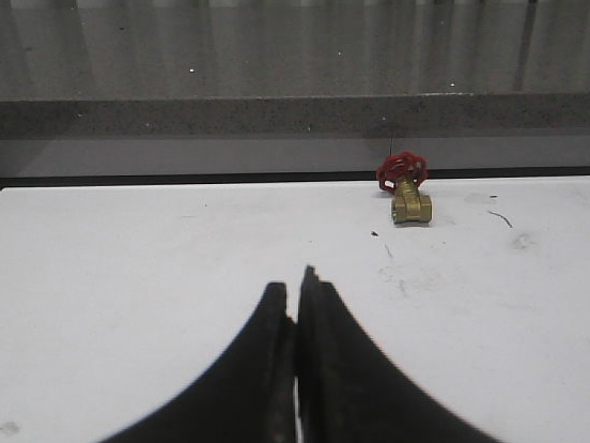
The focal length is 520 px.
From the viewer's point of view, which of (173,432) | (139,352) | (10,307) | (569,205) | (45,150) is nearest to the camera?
(173,432)

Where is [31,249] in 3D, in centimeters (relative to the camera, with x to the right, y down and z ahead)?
(-23.0, 2.4, 46.5)

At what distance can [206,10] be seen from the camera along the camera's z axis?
42.05 inches

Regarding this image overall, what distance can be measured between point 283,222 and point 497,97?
0.830 ft

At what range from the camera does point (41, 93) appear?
551 millimetres

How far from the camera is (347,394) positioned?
0.075 metres

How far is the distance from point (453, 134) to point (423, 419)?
20.60 inches

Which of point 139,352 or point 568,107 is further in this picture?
point 568,107

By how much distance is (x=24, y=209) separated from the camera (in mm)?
530

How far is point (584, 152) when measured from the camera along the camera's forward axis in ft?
1.862

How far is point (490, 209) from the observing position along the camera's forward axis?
51.5 cm

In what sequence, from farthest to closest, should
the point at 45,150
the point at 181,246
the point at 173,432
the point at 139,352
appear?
1. the point at 45,150
2. the point at 181,246
3. the point at 139,352
4. the point at 173,432

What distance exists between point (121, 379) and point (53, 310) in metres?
0.096

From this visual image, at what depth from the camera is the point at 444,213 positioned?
508 millimetres

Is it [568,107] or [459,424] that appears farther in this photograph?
[568,107]

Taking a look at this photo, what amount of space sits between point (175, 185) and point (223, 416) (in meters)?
0.519

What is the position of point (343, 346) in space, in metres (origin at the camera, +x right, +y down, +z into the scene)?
(0.008, 0.021, 0.091)

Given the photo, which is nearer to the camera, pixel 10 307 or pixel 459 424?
pixel 459 424

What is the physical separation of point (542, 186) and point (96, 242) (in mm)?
450

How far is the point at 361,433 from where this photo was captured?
65 millimetres

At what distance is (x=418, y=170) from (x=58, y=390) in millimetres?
370

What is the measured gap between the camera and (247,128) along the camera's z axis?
54.9cm

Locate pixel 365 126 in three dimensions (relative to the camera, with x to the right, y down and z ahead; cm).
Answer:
(7.4, -10.0, 54.8)
